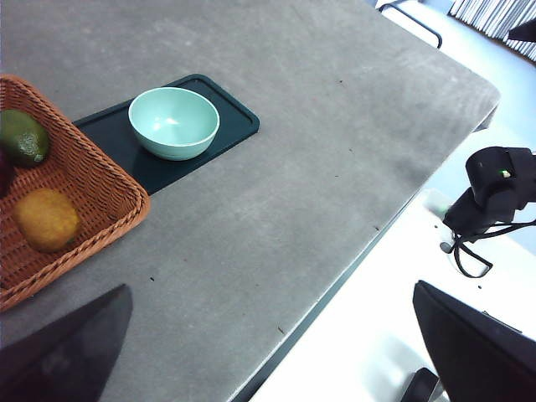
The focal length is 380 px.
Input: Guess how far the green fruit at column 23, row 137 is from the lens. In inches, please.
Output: Along the camera's viewing axis, the green fruit at column 23, row 137 is 17.5 inches out.
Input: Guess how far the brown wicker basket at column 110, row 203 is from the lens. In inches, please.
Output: Along the camera's viewing axis, the brown wicker basket at column 110, row 203 is 17.9 inches out.
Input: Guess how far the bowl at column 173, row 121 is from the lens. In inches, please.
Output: Along the camera's viewing axis, the bowl at column 173, row 121 is 23.1 inches out.
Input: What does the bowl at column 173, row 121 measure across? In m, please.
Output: To grasp the bowl at column 173, row 121, the gripper must open about 0.120 metres.
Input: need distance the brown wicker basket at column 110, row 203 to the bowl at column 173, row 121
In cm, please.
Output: The 3D distance between the brown wicker basket at column 110, row 203 and the bowl at column 173, row 121 comes to 18.6 centimetres.
